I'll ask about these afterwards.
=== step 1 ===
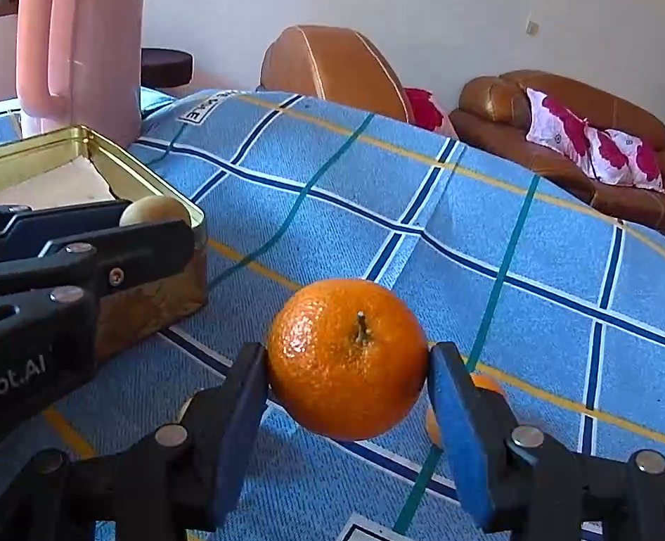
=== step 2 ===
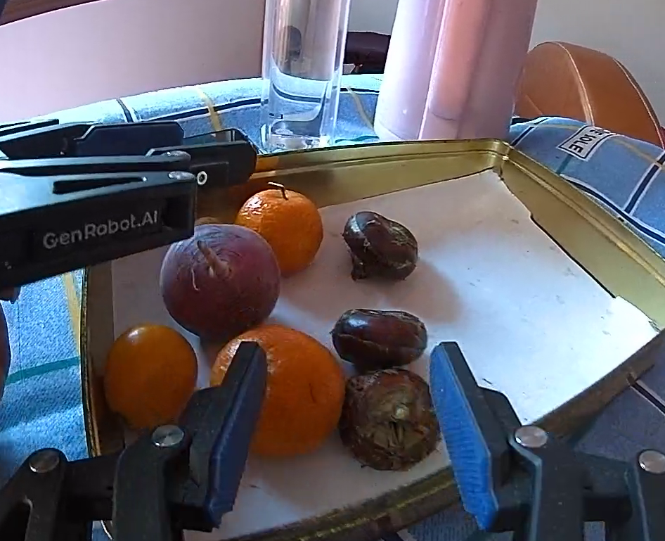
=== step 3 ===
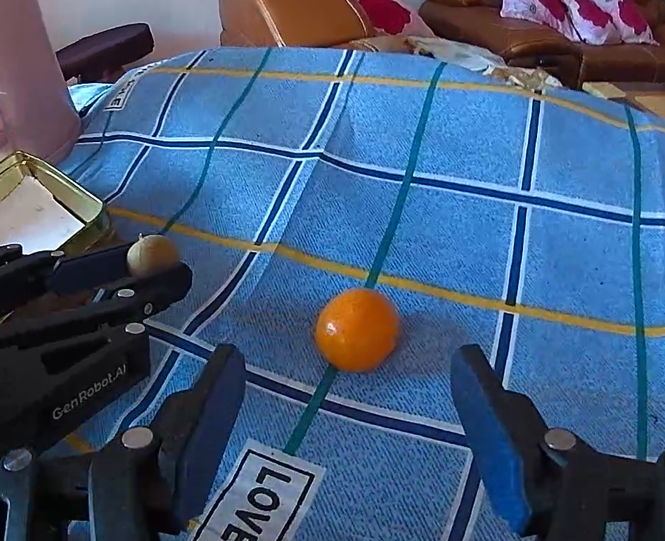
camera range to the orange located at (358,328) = 18.8 cm
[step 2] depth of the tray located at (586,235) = 25.2 cm
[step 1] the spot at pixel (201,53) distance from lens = 212.2 cm
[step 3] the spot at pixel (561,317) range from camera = 20.6 cm
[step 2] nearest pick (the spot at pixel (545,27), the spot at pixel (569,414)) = the spot at pixel (569,414)
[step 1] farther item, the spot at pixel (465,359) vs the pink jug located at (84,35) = the pink jug located at (84,35)
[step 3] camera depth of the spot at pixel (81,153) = 37.9 cm
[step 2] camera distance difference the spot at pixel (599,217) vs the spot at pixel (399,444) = 9.9 cm
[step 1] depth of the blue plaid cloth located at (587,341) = 24.1 cm
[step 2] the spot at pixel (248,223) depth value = 21.1 cm
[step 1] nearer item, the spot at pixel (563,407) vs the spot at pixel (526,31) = the spot at pixel (563,407)
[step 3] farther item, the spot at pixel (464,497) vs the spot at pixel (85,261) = the spot at pixel (85,261)
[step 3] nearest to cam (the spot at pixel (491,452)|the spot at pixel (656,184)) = the spot at pixel (491,452)
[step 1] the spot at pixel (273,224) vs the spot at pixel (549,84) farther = the spot at pixel (549,84)
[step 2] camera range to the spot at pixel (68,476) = 6.6 cm
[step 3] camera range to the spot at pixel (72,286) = 17.6 cm
